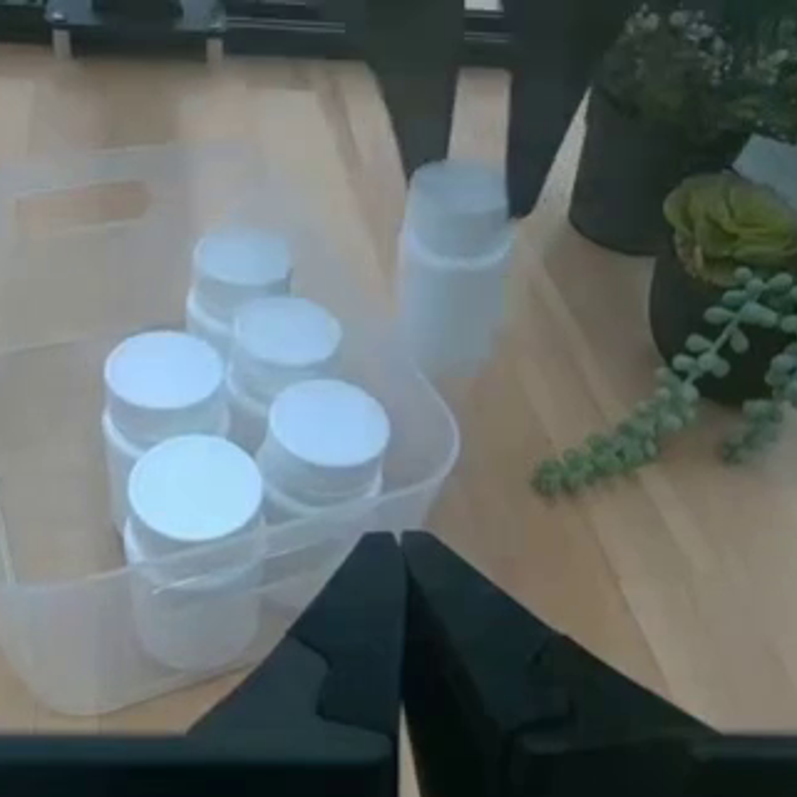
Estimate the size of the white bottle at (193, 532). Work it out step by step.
Real size ~ 6.9 cm
Endpoints: (193, 435), (193, 669)
Size in pixels = 669 - 435 = 234 px
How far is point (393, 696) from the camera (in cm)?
6.4
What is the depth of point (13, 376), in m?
0.340
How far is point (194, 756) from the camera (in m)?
0.034
